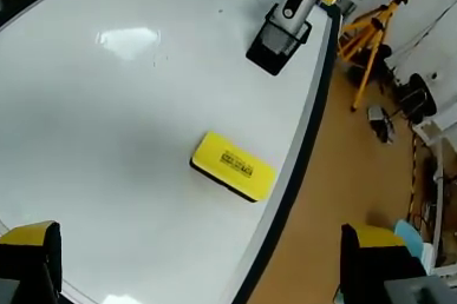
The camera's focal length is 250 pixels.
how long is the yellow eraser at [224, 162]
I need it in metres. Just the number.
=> 0.110
